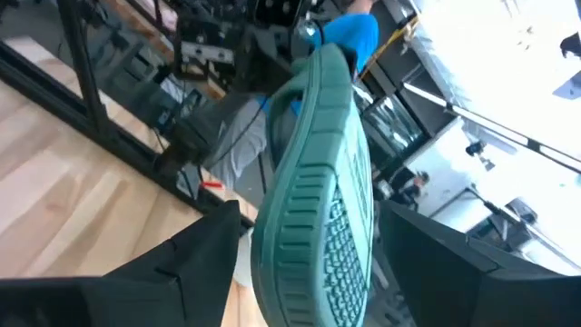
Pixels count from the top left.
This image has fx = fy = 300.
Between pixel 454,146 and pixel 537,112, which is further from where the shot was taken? pixel 454,146
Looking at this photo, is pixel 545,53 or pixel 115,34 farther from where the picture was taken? pixel 545,53
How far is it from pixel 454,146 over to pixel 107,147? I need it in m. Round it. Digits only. 5.6
